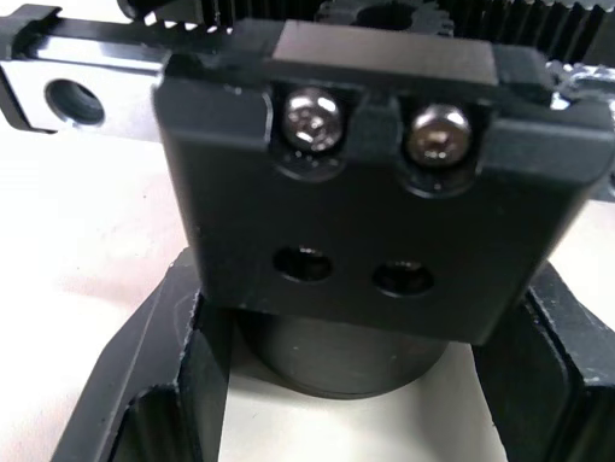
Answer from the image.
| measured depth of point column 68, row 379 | 0.09 m. |
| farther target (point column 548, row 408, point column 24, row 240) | Point column 24, row 240. |
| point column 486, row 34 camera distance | 0.07 m. |
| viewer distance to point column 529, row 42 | 0.07 m. |
